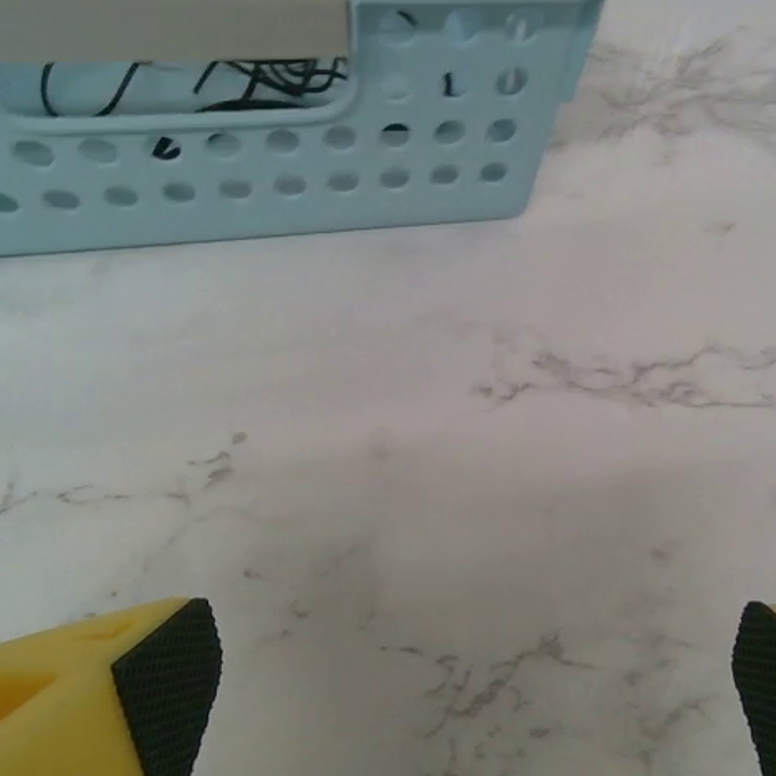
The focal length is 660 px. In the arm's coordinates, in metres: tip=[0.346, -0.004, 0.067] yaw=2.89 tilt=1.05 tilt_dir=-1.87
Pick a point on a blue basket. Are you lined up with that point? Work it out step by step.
Blue basket: at (431, 134)
Going straight down, the gripper lands at: (456, 696)
Offset right in the picture ≈ -0.011 m
Offset up in the picture ≈ 0.129 m
Picture right, in the arm's axes = (cos(yaw), sin(yaw)) = (cos(2.89), sin(2.89)) = (-0.969, 0.249)
Picture up, in the arm's axes = (-sin(yaw), cos(yaw)) = (-0.249, -0.969)
Move = offset right × picture right + offset up × picture up = -0.011 × (-0.969, 0.249) + 0.129 × (-0.249, -0.969) = (-0.021, -0.128) m
Goal = tip + move = (0.346, -0.004) + (-0.021, -0.128) = (0.325, -0.132) m
Length of the move = √((-0.021)² + (-0.128)²) = 0.130 m
Lined up (within 0.02 m)? 0.130 ≥ 0.02, so no
